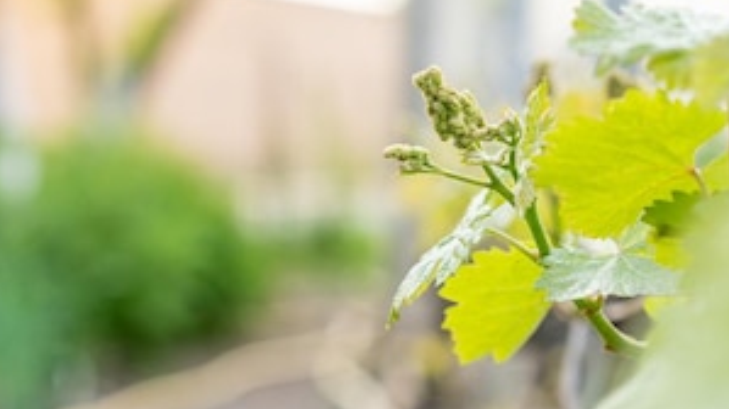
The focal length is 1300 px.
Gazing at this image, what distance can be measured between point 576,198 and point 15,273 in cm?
445

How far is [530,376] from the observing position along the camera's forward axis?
182cm

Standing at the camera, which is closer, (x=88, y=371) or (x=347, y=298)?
(x=88, y=371)

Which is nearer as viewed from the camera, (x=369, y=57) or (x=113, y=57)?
(x=113, y=57)

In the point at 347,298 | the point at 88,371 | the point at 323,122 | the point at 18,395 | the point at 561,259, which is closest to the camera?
the point at 561,259

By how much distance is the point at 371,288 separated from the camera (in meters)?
7.15

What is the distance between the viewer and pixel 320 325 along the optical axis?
238 inches

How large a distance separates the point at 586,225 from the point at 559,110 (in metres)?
0.23

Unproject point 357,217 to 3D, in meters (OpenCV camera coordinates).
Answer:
(-0.05, 0.08, 8.18)

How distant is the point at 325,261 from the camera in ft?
25.7

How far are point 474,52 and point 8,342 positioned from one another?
2.00m

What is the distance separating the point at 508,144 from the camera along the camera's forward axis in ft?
1.04

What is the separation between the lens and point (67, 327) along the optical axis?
179 inches

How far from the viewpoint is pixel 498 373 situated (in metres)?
3.06

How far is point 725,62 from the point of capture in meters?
0.29

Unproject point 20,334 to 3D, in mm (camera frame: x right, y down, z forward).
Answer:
(-1005, 380, 3843)

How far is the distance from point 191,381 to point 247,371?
0.85ft

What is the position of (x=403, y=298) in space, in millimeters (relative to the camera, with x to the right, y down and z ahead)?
(10, 23, 322)

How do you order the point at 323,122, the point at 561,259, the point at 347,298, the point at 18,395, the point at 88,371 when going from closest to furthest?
the point at 561,259 → the point at 18,395 → the point at 88,371 → the point at 347,298 → the point at 323,122

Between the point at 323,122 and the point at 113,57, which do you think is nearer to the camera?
the point at 113,57

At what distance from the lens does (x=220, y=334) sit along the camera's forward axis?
224 inches

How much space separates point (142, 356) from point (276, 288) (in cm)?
187

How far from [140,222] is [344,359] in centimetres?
101
